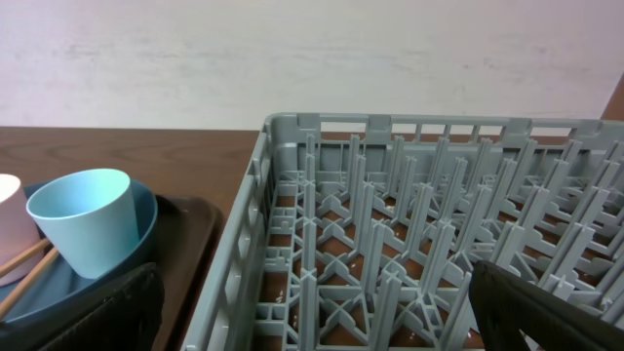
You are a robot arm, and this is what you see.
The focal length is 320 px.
Judging by the camera image, is 'the gripper is not to the right of the pink cup at (18, 227)' true or false? Answer in JSON.
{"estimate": "false"}
To move the blue plate at (59, 286) farther from the frame's centre, would a left or right pan of the camera help? Answer in JSON.
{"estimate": "right"}
